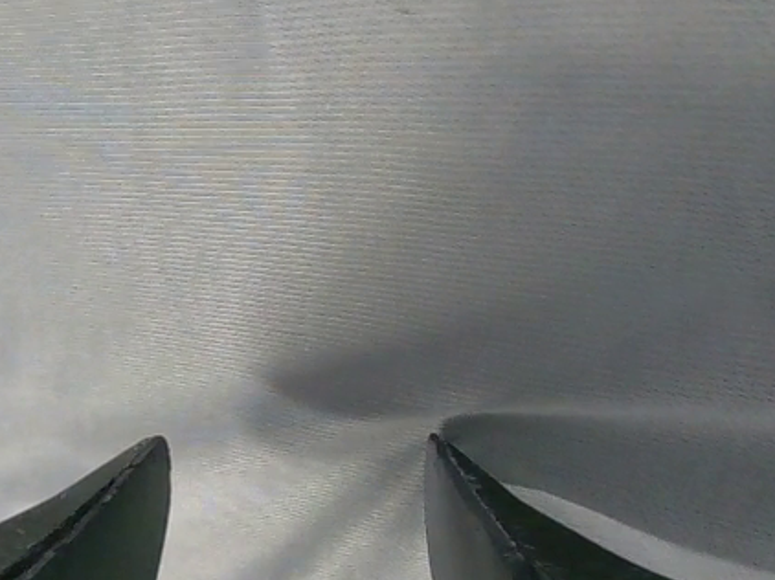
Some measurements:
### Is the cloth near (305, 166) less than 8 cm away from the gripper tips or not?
yes

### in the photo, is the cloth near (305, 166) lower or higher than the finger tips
higher

